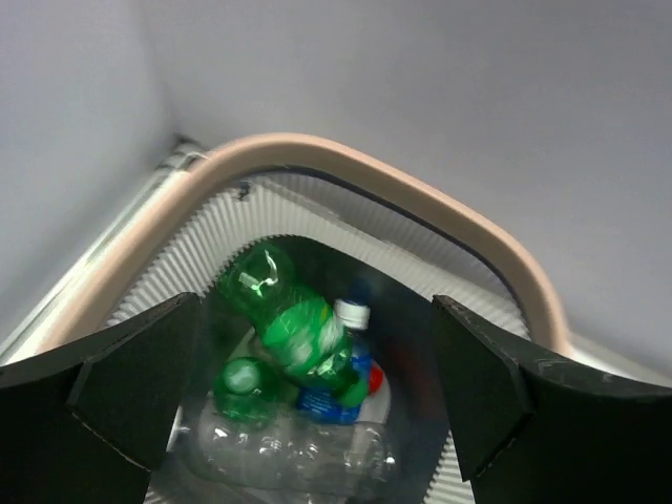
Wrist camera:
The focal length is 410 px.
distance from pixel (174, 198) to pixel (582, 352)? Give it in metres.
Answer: 0.569
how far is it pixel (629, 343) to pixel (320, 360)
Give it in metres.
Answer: 0.459
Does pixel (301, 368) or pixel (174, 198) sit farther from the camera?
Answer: pixel (301, 368)
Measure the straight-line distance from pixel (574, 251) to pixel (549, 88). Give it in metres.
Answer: 0.211
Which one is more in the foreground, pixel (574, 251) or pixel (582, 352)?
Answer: pixel (574, 251)
